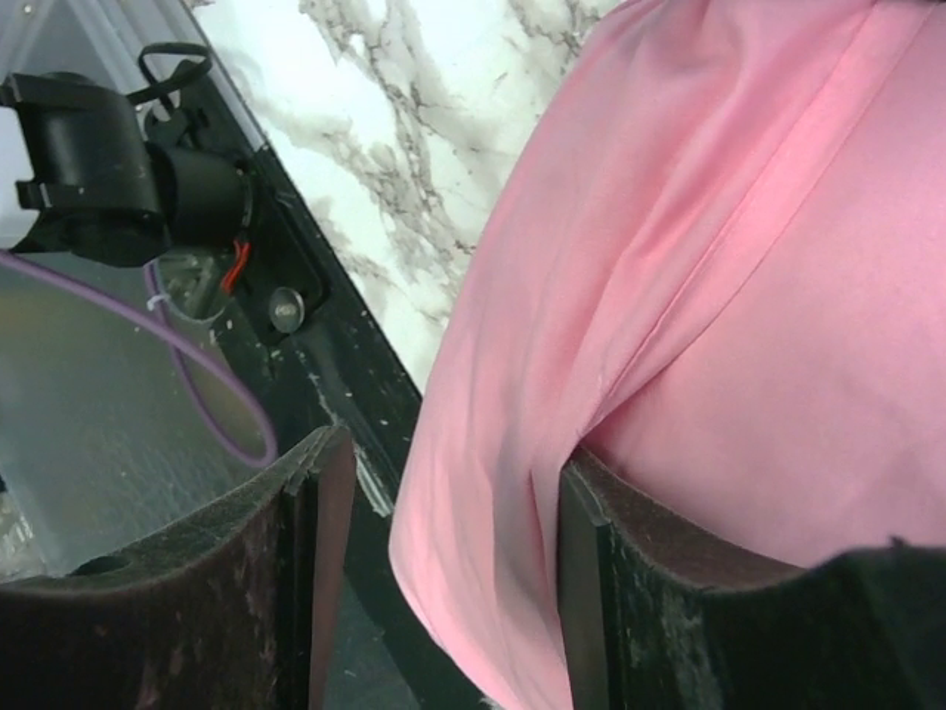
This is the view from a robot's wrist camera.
<question>Straight-line distance, gripper fingertips to the cloth at (x=775, y=303) in cm?</question>
<answer>The gap is 7.6cm.</answer>
